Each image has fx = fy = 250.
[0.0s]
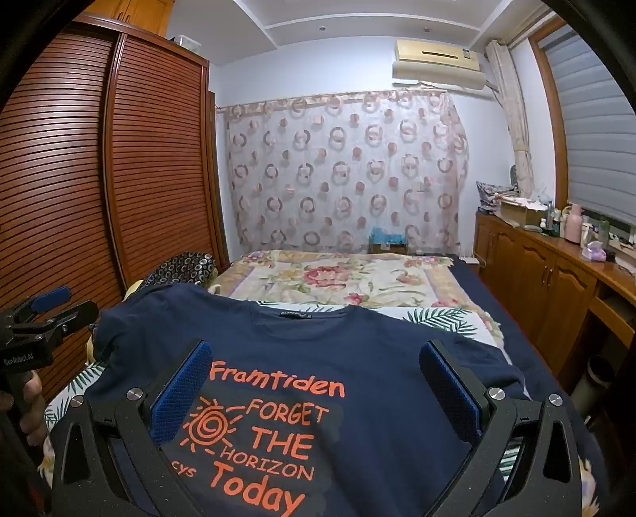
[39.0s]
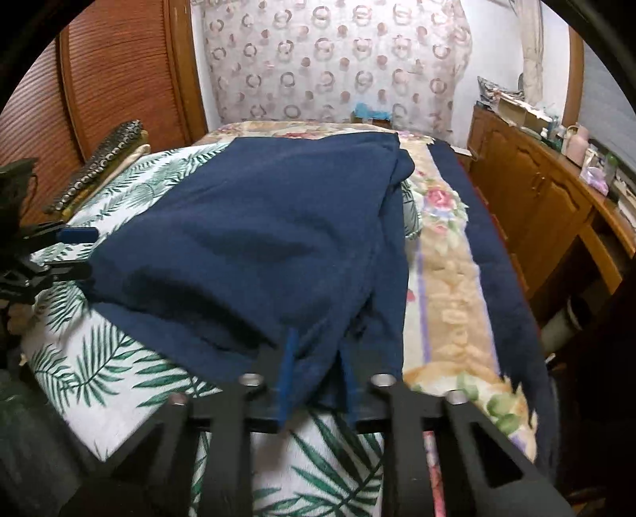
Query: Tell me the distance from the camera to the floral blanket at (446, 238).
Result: 59 cm
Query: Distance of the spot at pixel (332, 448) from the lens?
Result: 12 cm
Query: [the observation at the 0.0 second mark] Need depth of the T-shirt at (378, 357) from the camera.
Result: 32 cm
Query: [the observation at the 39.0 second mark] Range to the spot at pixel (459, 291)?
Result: 48 cm
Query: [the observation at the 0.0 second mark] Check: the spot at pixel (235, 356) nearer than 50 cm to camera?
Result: yes
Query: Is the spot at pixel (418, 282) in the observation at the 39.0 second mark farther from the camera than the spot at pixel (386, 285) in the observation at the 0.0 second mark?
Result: no
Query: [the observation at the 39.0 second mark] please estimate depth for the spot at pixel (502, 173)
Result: 116 cm
